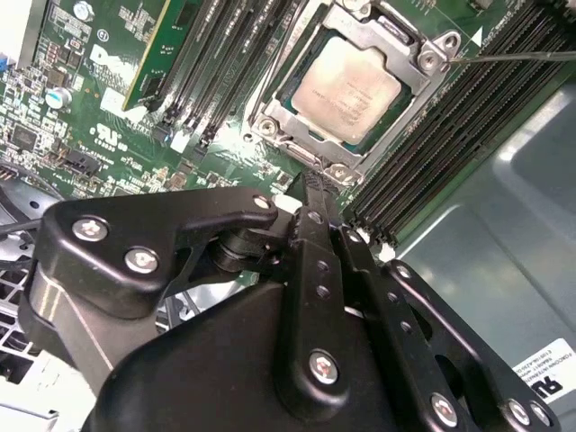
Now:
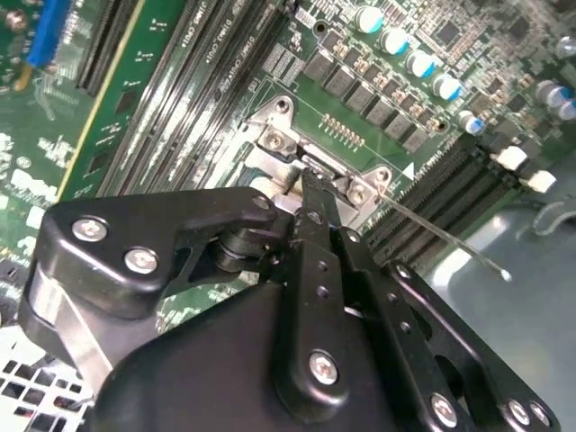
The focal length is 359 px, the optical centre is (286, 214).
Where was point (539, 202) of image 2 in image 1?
out of view
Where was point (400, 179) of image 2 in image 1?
[468, 46]
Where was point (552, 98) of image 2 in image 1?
out of view
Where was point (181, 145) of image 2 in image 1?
[258, 10]
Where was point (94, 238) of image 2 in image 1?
on the gripper
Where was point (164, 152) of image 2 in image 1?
[241, 19]
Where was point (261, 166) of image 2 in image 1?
[336, 27]
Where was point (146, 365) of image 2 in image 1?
on the gripper
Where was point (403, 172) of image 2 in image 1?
[472, 38]
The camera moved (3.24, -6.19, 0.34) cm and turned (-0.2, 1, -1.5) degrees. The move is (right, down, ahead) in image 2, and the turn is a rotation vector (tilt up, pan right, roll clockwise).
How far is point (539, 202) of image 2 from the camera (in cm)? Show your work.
In image 1: out of view, so can't triangulate
Depth by eye: about 16.3 cm
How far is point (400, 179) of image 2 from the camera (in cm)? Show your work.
In image 1: (468, 46)
Lens distortion: small
With the camera's turn undone = (468, 46) rotated by (0.2, -1, 1.5) degrees = (465, 51)
Shift in y = 51 - 179 = -128 px
Pixels from centre = 51 - 214 = -163 px
Depth = (focal length * move down - pixels from centre * move ahead) / shift = (359 * (-6.19) - (-163) * 0.34) / (-128) = (-2222.21 - (-55.42)) / (-128) = -2166.79 / (-128) = 16.9 cm
